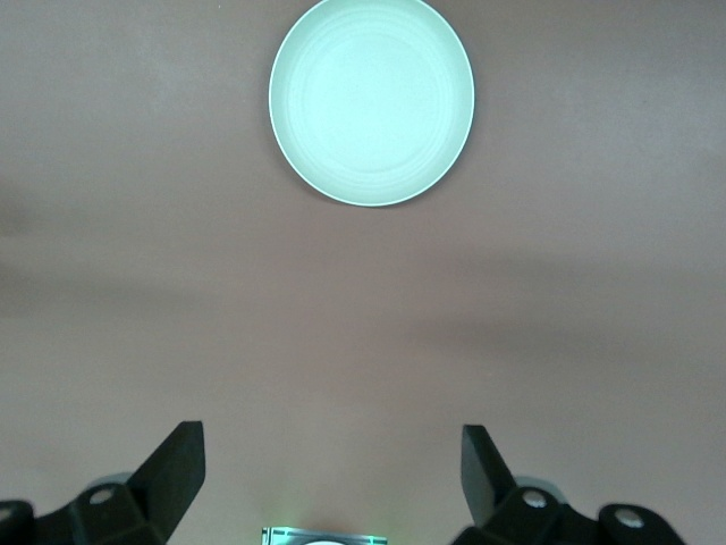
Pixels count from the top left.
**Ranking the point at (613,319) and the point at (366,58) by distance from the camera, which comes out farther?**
the point at (613,319)

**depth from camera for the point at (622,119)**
50.7 centimetres

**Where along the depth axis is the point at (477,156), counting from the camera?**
51.9 centimetres

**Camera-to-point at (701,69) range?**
49.2 centimetres

